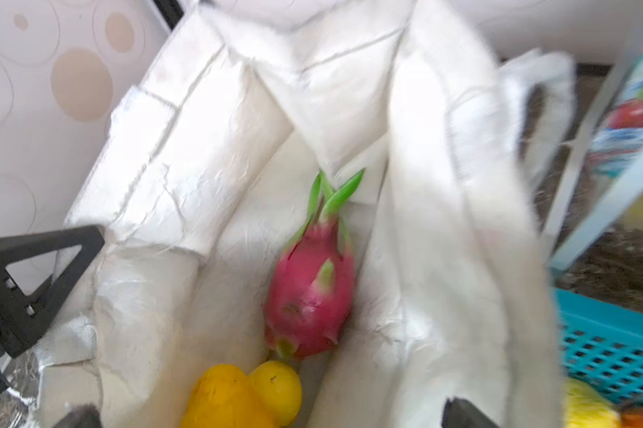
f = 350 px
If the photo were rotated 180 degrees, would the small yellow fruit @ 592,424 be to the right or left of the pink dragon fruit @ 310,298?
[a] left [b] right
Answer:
[a]
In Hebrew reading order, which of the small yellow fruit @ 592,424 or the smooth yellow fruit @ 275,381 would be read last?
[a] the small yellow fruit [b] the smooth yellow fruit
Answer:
[b]
